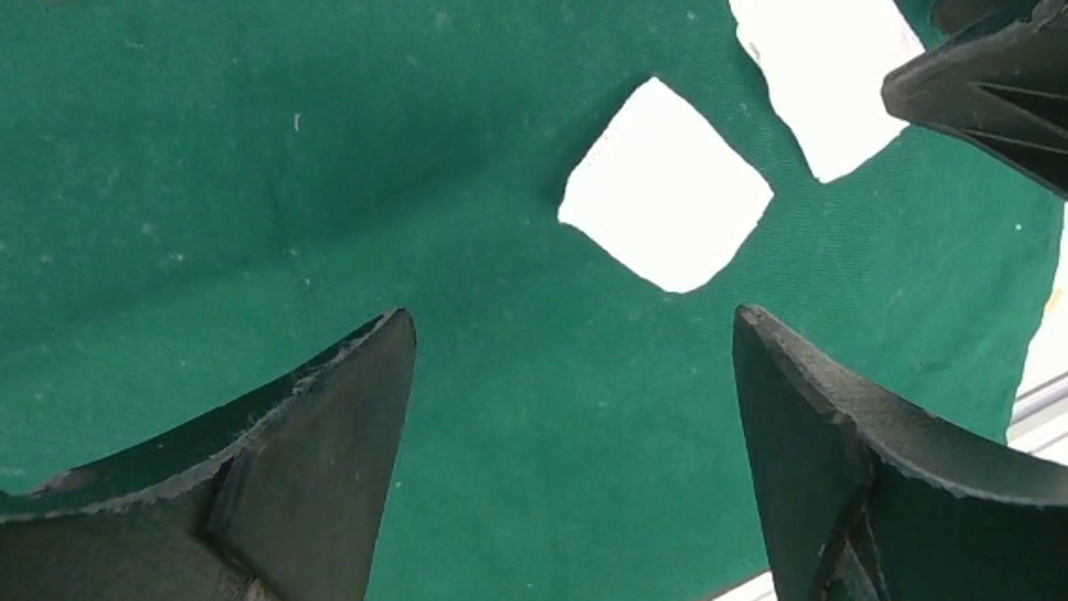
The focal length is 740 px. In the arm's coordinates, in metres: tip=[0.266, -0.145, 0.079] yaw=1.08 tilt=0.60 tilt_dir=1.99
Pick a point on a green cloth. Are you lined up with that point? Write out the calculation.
Green cloth: pixel (321, 102)
Where the gripper would land if it went straight down: (493, 203)
Gap right in the image ≈ -0.040 m
Gap up in the image ≈ 0.033 m
Image right, in the arm's axes = (cos(yaw), sin(yaw)) = (cos(1.08), sin(1.08)) = (0.471, 0.882)
Image up, in the arm's axes = (-sin(yaw), cos(yaw)) = (-0.882, 0.471)
Move = gap right * image right + gap up * image up = -0.040 * (0.471, 0.882) + 0.033 * (-0.882, 0.471) = (-0.048, -0.020) m
Goal = tip + move = (0.266, -0.145) + (-0.048, -0.020) = (0.218, -0.165) m
Length of the move = sqrt((-0.048)^2 + (-0.020)^2) = 0.052 m
Lined up (within 0.02 m)? 0.052 >= 0.02, so no
